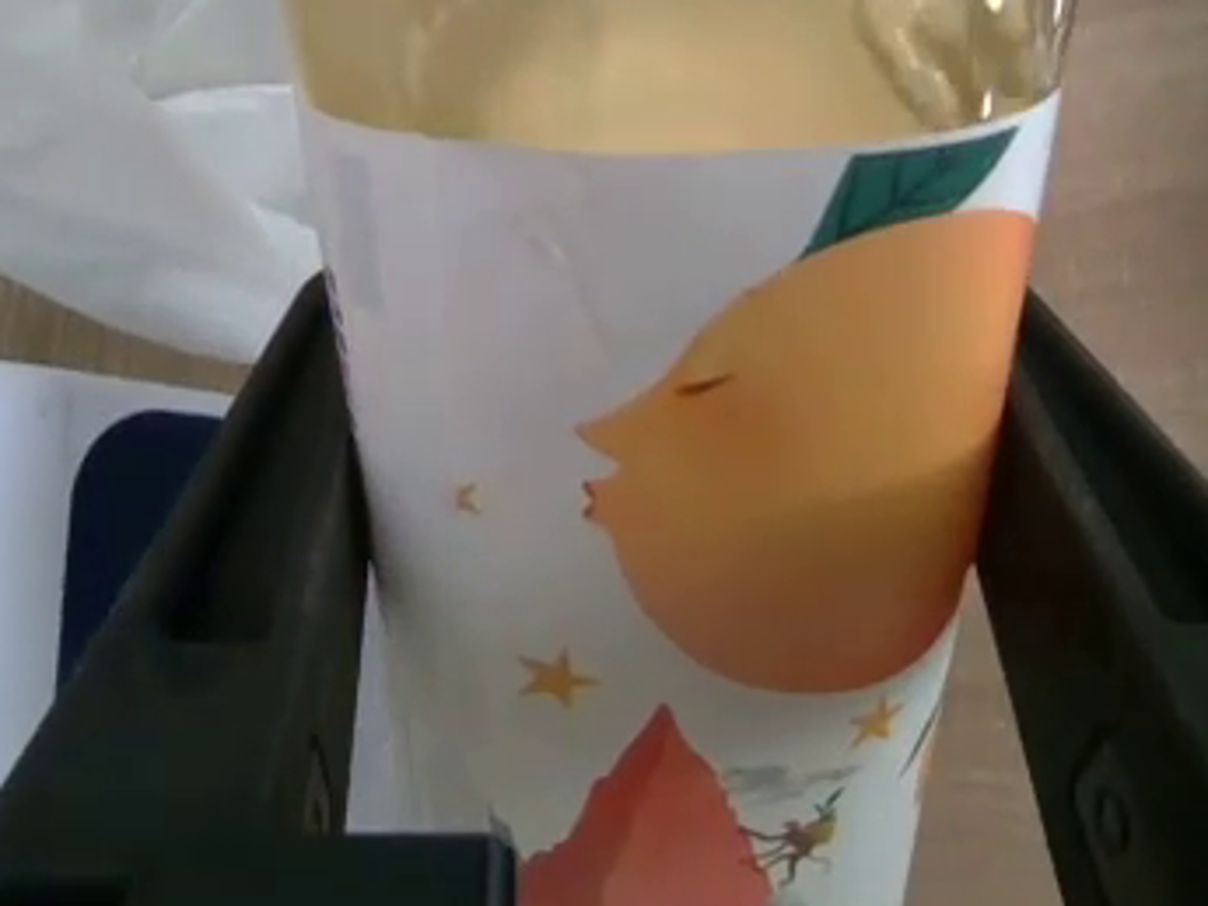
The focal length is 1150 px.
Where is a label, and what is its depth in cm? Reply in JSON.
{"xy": [677, 344], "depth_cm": 7.9}
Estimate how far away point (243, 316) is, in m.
0.17
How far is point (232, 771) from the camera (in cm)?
6.9
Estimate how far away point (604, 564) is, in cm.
8.9
